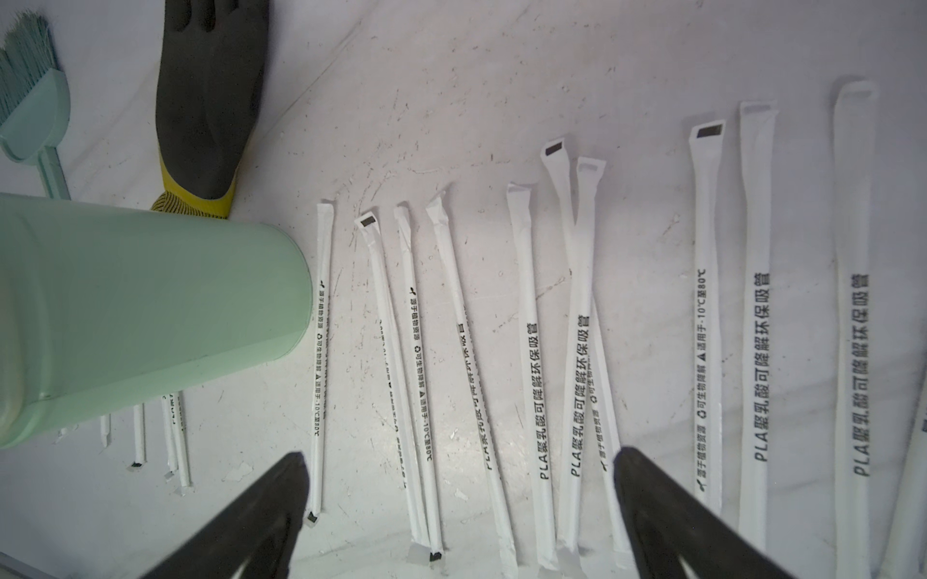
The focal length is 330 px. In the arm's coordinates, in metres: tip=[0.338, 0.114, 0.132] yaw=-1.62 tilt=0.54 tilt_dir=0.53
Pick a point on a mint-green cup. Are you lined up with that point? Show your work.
Mint-green cup: at (146, 302)
Going straight down, the gripper lands at: (516, 366)
Error right in the picture ≈ -0.157 m
Error up in the picture ≈ 0.040 m
Picture right, in the arm's axes = (cos(yaw), sin(yaw)) = (cos(-1.62), sin(-1.62)) = (-0.049, -0.999)
Picture up, in the arm's axes = (-sin(yaw), cos(yaw)) = (0.999, -0.049)
Move = error right × picture right + error up × picture up = -0.157 × (-0.049, -0.999) + 0.040 × (0.999, -0.049) = (0.048, 0.155) m
Goal = tip + move = (0.338, 0.114) + (0.048, 0.155) = (0.386, 0.269) m
Distance to move = √(0.048² + 0.155²) = 0.162 m
Lined up (within 0.02 m)? 0.162 ≥ 0.02, so no
